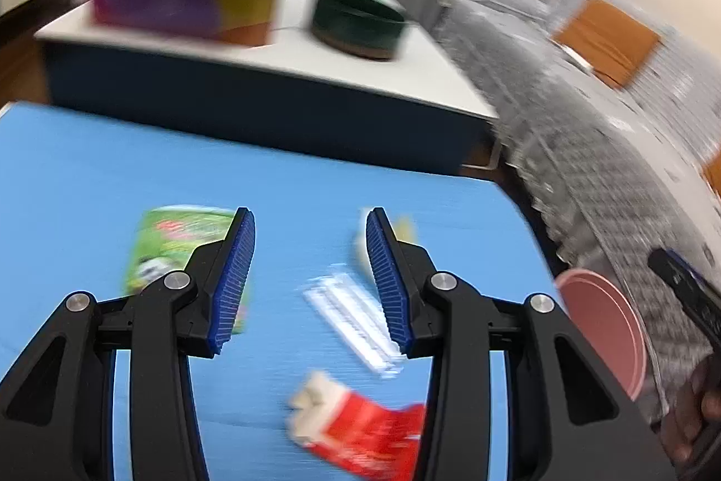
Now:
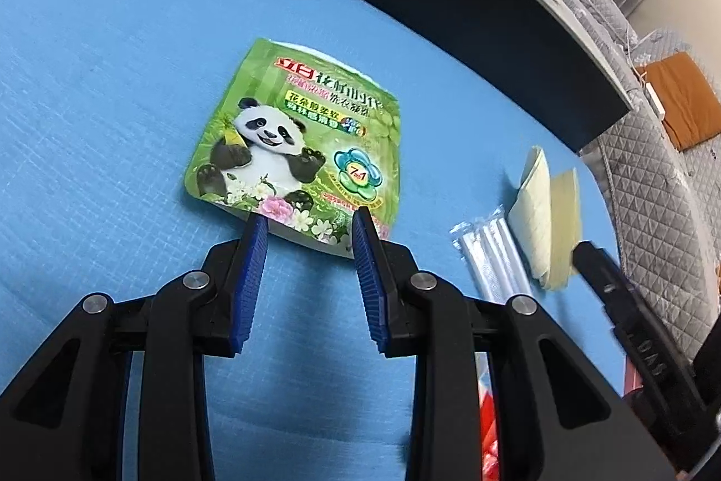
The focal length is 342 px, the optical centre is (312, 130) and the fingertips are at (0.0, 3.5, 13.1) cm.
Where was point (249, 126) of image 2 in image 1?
[145, 270]
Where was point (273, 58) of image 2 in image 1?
[154, 224]
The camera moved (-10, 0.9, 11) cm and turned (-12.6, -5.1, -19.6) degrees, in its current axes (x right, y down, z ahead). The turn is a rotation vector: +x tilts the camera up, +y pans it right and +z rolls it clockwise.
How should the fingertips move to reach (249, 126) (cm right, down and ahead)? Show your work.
Same point in image 1: (145, 270)
Lens distortion: too large to triangulate
Estimated depth ~ 13.8 cm
Right of the camera = (x - centre x) * depth / focal length = (249 - 312) * 13.8 / 342 = -2.5 cm
Down from the camera = (y - centre y) * depth / focal length = (126 - 130) * 13.8 / 342 = -0.2 cm
Offset = (right, down, depth) - fingertips = (-2.5, -0.2, 13.8) - (0.0, 3.5, 13.1) = (-2.5, -3.7, 0.7) cm
Between the fingers? no
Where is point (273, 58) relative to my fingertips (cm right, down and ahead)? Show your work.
Same point in image 1: (154, 224)
Lens distortion: too large to triangulate
Estimated depth ~ 17.0 cm
Right of the camera = (x - centre x) * depth / focal length = (273 - 312) * 17.0 / 342 = -1.9 cm
Down from the camera = (y - centre y) * depth / focal length = (58 - 130) * 17.0 / 342 = -3.6 cm
Offset = (right, down, depth) - fingertips = (-1.9, -3.6, 17.0) - (0.0, 3.5, 13.1) = (-1.9, -7.1, 3.9) cm
Between the fingers? no
